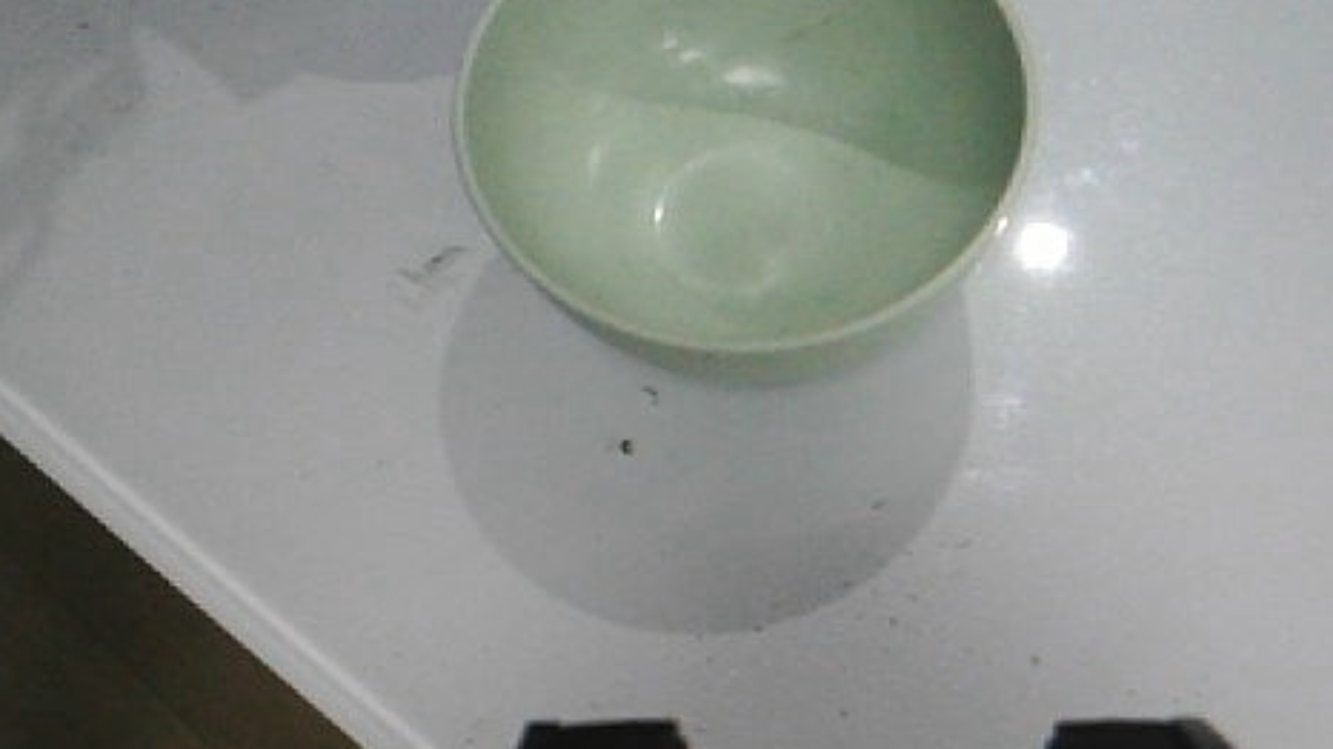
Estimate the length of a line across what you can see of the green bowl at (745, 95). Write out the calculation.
True span: about 12.9 cm
Edges: (456, 117), (1025, 117)
Span in pixels = 1025 - 456 = 569 px
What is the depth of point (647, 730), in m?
0.113
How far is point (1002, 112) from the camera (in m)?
0.333
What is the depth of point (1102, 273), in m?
0.376
